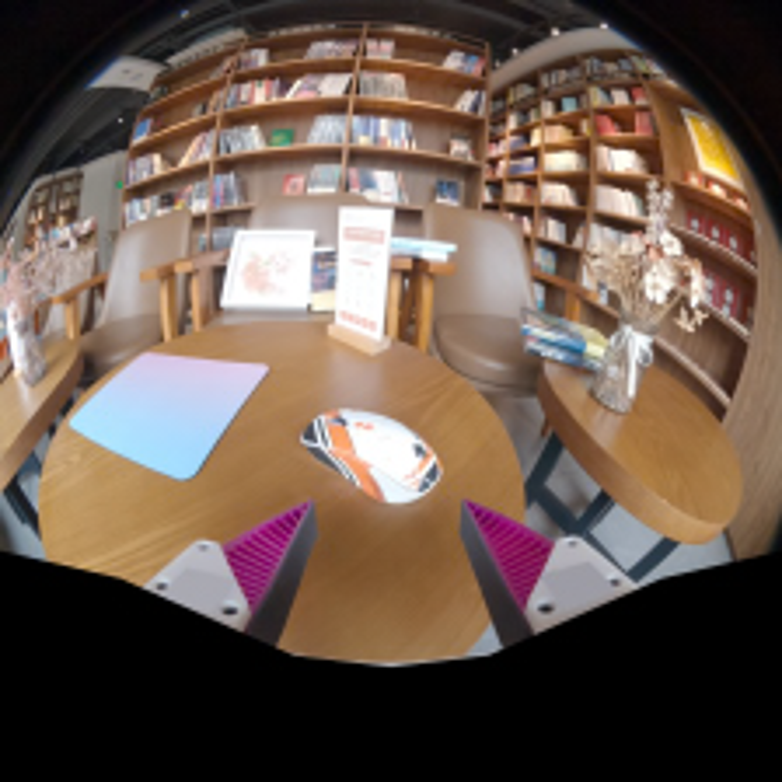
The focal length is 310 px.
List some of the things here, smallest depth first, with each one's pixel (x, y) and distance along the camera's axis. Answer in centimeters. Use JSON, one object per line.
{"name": "blue pink mouse pad", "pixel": [162, 413], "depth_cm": 27.7}
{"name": "glass vase", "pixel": [630, 350], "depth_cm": 33.5}
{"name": "white sign stand", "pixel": [364, 235], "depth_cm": 39.4}
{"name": "book", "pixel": [584, 340], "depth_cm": 51.2}
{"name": "book", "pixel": [546, 350], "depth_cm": 51.2}
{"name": "white framed picture", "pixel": [270, 270], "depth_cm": 88.3}
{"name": "book", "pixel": [322, 260], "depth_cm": 90.2}
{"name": "brown leather chair", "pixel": [315, 211], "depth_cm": 91.5}
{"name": "brown leather chair", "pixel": [476, 312], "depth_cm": 105.7}
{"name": "book", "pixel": [291, 183], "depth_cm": 160.5}
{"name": "book", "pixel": [448, 190], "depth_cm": 165.3}

